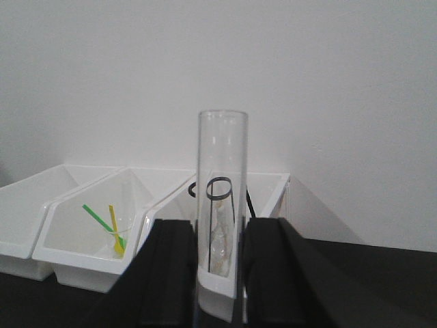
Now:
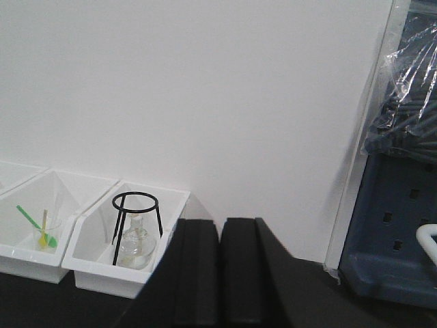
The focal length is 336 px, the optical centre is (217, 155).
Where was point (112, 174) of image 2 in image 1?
[191, 164]
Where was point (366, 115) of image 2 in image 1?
out of view
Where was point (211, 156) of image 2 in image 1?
[312, 119]
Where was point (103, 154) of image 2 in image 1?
[178, 140]
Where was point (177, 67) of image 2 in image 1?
[250, 8]
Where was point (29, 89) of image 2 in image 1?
[93, 79]
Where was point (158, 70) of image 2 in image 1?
[226, 20]
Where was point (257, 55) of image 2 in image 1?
out of view
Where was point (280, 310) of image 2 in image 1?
on the gripper
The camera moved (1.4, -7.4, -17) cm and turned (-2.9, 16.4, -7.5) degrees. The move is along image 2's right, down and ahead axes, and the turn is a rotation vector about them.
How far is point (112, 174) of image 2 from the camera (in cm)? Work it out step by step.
Match in image 1: (191, 164)
Lens distortion: small
Corrected for the turn = (191, 164) rotated by (2.9, -16.4, 7.5) degrees = (90, 137)
Shift in y = 137 - 174 = -37 px
Pixels from centre = 137 - 155 = -18 px
Depth = (focal length * move down - pixels from centre * move ahead) / shift = (336 * (-7.4) - (-18) * (-17)) / (-37) = (-2486.4 - 306) / (-37) = -2792.4 / (-37) = 75.5 cm
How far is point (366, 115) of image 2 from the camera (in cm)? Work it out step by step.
Match in image 1: out of view, so can't triangulate
Estimated depth: about 64.4 cm
